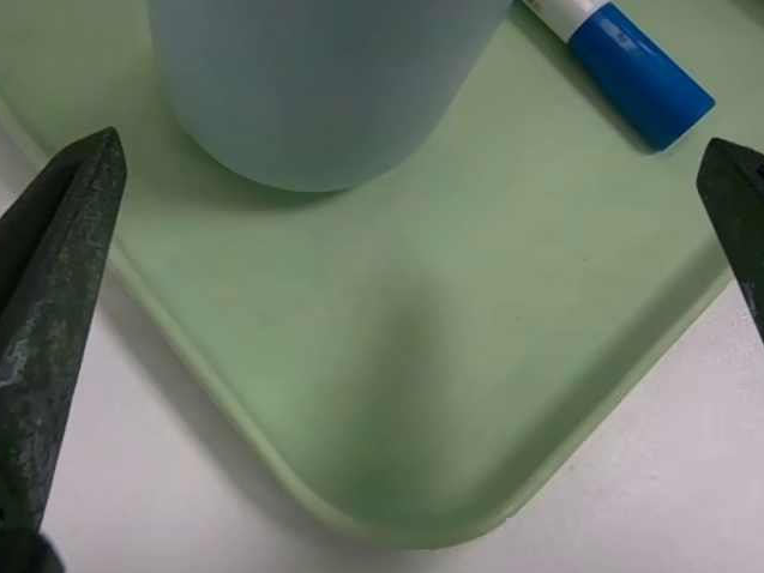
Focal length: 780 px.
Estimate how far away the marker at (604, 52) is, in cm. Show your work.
Real size ≈ 1.6 cm
Edge pixels: (587, 70), (633, 24)
Size in pixels = √((633 - 587)² + (70 - 24)²) = 65 px
Depth = focal length · real size / size in pixels = 780 · 1.6 / 65 = 19.2 cm
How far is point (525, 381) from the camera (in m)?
0.172
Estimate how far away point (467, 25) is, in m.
0.119
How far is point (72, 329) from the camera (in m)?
0.098
